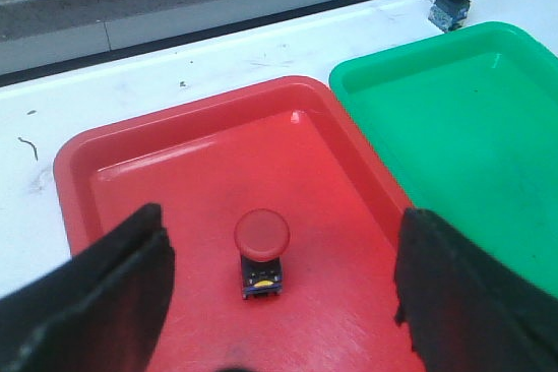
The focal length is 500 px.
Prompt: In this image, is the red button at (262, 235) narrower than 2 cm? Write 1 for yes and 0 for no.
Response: 0

